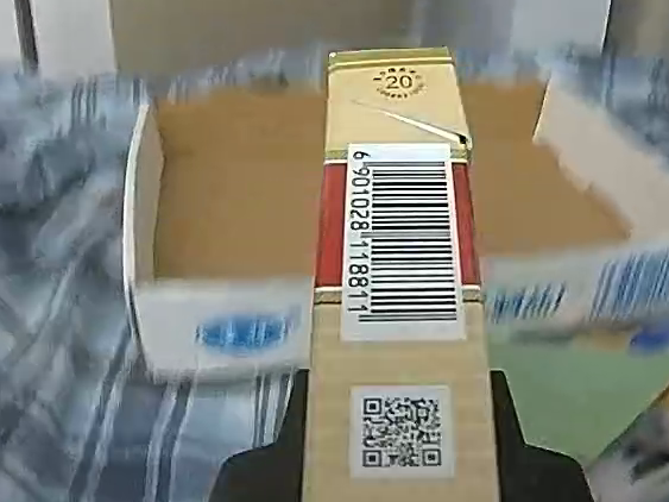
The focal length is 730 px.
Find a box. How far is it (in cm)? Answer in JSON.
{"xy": [402, 450], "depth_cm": 8.1}
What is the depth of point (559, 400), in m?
0.213
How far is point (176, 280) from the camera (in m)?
0.302
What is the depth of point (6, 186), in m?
0.324
